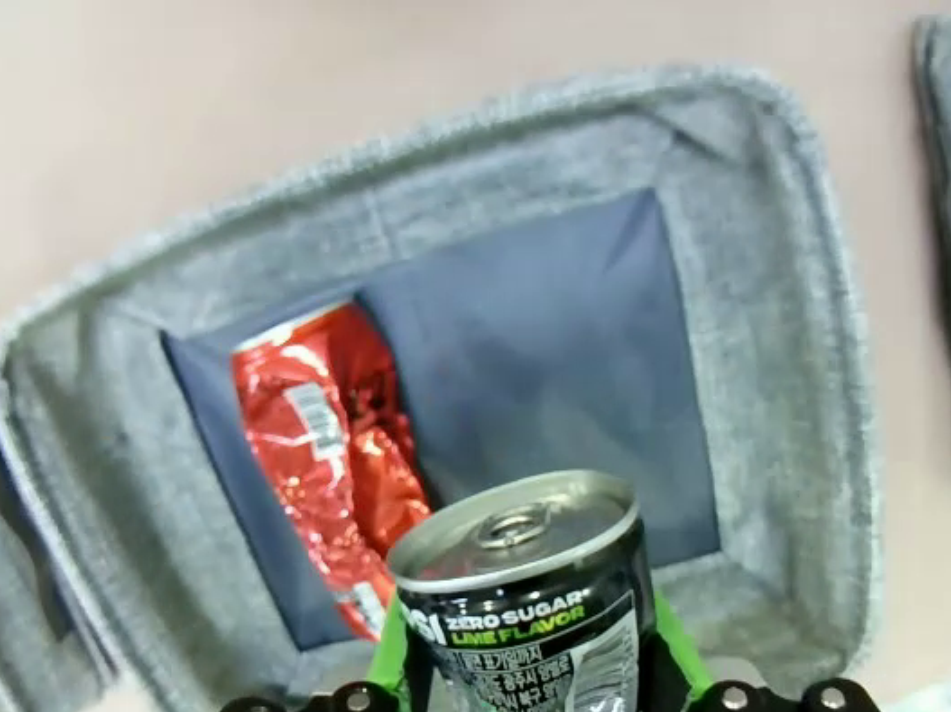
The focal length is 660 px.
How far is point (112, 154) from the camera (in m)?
0.237
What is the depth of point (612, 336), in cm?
24.5
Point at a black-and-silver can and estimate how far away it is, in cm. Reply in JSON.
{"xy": [524, 581], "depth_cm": 10.6}
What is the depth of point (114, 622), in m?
0.226
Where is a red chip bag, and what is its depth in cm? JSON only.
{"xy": [327, 428], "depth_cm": 22.1}
